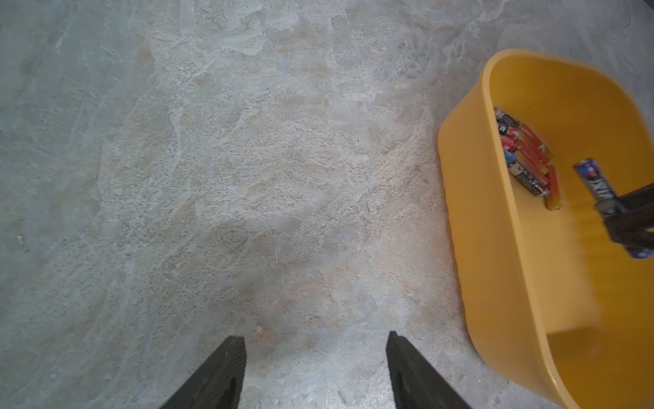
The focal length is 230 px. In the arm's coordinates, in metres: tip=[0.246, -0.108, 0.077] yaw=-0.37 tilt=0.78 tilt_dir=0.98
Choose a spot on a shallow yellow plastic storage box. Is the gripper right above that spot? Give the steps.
Shallow yellow plastic storage box: at (557, 291)
Spot straight below the gripper: (299, 319)
Error right in the image ≈ 0.235 m
Error up in the image ≈ 0.014 m
Image right, in the arm's axes = (cos(yaw), sin(yaw)) = (cos(-0.37), sin(-0.37)) = (0.932, -0.362)
Image up, in the arm's axes = (-sin(yaw), cos(yaw)) = (0.362, 0.932)
Move = error right × image right + error up × image up = 0.235 × (0.932, -0.362) + 0.014 × (0.362, 0.932) = (0.224, -0.072) m
New position = tip + move = (0.246, -0.108) + (0.224, -0.072) = (0.470, -0.180) m
Distance to move = √(0.224² + (-0.072)²) = 0.235 m
Lined up (within 0.02 m)? 0.235 ≥ 0.02, so no
